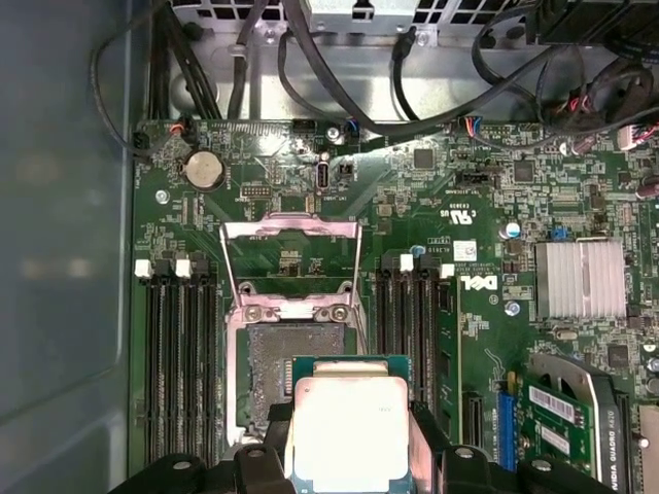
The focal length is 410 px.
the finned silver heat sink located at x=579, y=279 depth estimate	22.0 cm
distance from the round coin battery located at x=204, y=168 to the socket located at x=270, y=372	11.5 cm
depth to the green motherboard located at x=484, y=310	22.8 cm
